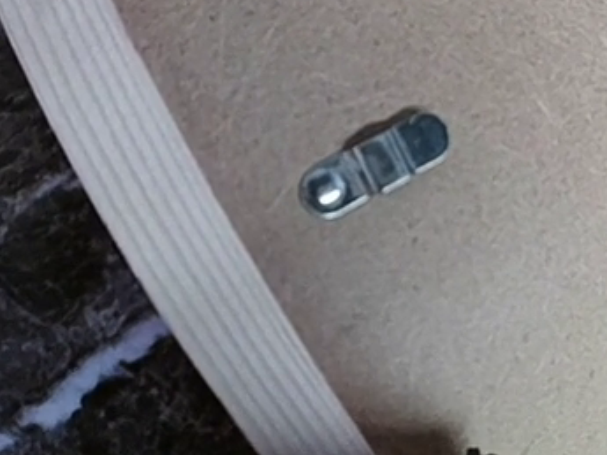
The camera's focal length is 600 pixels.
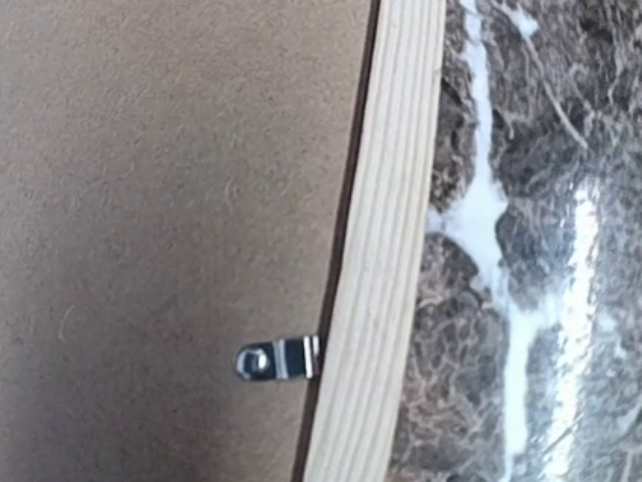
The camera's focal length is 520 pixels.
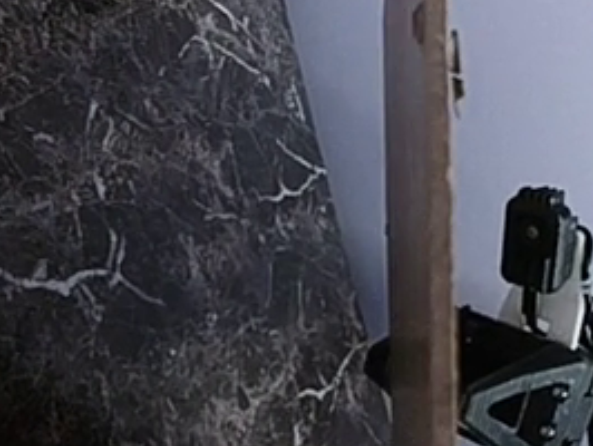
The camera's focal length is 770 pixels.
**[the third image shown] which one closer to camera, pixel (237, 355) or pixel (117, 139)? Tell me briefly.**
Pixel (117, 139), I think.

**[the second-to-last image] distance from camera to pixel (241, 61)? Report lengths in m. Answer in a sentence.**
I'd say 0.119 m.

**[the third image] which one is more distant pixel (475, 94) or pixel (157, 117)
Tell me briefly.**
Looks like pixel (475, 94).

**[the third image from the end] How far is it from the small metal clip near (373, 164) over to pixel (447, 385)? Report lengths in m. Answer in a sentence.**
They're about 0.040 m apart.

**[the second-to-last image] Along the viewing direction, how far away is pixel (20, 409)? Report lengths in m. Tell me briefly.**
0.104 m.

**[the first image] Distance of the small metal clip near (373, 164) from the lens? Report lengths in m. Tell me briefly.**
Maybe 0.094 m.

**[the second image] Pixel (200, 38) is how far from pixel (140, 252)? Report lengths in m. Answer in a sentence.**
They're about 0.056 m apart.

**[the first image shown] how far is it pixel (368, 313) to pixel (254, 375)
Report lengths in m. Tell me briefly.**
Looks like 0.022 m.

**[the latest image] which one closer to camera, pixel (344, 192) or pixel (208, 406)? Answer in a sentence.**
The nearer one is pixel (208, 406).

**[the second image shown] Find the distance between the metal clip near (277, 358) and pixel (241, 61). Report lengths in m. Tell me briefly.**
Roughly 0.069 m.

